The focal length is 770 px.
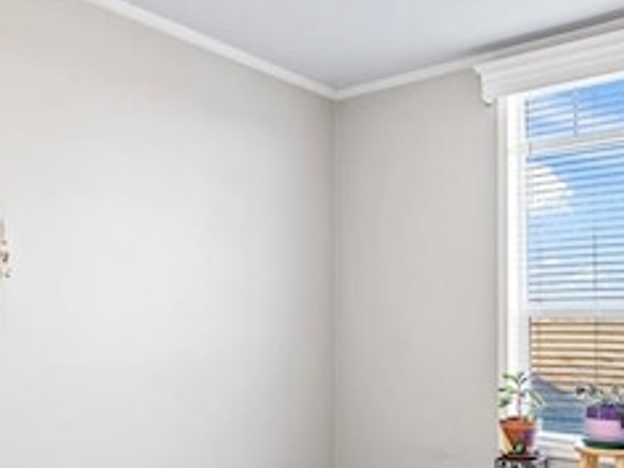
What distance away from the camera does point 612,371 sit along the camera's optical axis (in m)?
3.88

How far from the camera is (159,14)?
391 centimetres

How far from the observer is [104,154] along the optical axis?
12.0ft

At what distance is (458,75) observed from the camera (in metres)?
4.54

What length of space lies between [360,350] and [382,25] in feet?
6.44

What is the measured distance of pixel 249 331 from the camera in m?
4.37

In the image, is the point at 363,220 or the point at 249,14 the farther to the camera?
the point at 363,220

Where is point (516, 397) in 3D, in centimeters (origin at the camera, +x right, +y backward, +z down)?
(111, -409, 90)

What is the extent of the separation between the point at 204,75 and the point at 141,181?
766 mm

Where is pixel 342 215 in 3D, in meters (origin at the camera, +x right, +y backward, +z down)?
(0.20, -5.02, -0.10)

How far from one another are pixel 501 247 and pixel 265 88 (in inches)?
64.8

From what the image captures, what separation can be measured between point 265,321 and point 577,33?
2.27m

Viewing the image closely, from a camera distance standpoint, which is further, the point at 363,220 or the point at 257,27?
the point at 363,220

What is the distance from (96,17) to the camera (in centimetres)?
367

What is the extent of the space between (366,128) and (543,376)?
1.89 metres

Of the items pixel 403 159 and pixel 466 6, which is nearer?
pixel 466 6

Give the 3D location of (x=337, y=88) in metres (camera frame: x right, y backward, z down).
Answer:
(0.16, -5.04, -0.90)

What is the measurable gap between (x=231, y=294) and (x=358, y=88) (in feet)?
5.25

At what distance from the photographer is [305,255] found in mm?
4809

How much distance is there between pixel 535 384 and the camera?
4.13m

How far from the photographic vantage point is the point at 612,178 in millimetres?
3982
